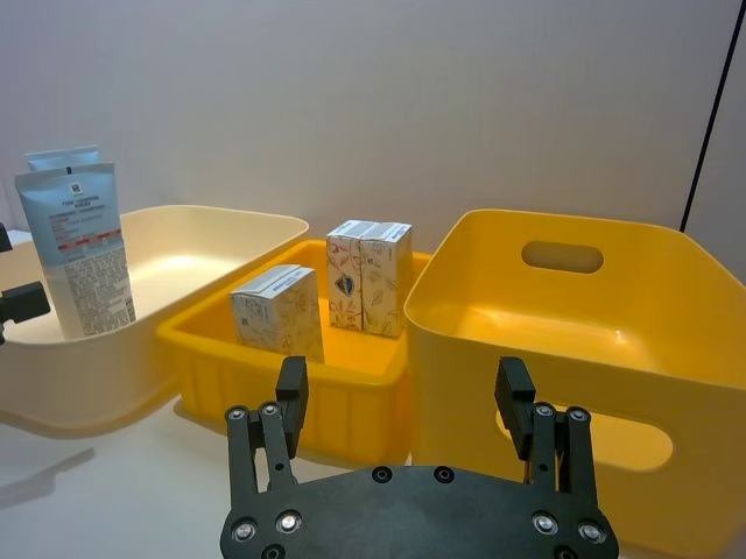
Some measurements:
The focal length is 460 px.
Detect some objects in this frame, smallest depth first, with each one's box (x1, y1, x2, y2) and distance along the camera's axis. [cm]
large yellow plastic bin: [157, 240, 410, 464]; 28.4 cm
cream plastic bin: [0, 206, 308, 436]; 29.9 cm
small patterned box: [231, 264, 324, 362]; 30.2 cm
light blue tube: [15, 163, 135, 339]; 32.4 cm
small patterned box: [361, 222, 413, 337]; 41.7 cm
small patterned box: [326, 220, 378, 331]; 43.4 cm
light blue tube: [27, 146, 100, 171]; 44.2 cm
large yellow plastic bin: [406, 210, 746, 557]; 45.8 cm

